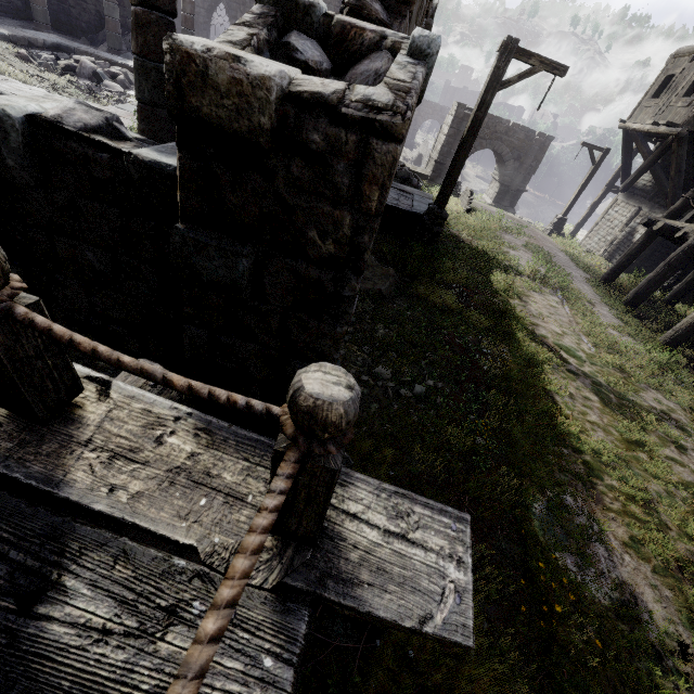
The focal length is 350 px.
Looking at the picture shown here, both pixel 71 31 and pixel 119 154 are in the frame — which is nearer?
pixel 119 154

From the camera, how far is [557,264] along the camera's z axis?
1288cm

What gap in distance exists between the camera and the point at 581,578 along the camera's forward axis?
3428 millimetres

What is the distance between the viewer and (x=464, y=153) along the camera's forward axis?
8.49 m

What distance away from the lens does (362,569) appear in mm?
1314

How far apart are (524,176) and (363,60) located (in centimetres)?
3013

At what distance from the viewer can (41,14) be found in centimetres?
1578

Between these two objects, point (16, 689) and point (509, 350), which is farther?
point (509, 350)

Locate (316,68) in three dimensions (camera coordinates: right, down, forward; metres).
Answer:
(-0.22, -1.96, 2.44)

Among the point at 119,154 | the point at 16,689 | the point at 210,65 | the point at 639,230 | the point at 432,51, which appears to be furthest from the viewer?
the point at 639,230

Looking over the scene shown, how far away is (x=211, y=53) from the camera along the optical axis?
1.84 meters

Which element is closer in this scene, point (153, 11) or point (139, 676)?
point (139, 676)

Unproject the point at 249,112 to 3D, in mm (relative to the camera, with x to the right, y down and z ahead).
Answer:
(-551, -1333, 1970)

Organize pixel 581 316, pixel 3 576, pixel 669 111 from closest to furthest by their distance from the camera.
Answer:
1. pixel 3 576
2. pixel 581 316
3. pixel 669 111

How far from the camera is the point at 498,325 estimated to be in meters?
7.39

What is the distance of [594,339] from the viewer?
7.79 metres

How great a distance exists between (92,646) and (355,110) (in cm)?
250

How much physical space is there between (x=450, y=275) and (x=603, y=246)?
15880 millimetres

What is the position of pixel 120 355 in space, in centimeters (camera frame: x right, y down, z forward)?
(-69, 2, 105)

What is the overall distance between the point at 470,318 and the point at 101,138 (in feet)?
20.9

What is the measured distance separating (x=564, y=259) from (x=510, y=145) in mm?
17146

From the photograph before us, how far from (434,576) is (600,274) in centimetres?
1626

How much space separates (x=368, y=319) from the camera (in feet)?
20.6
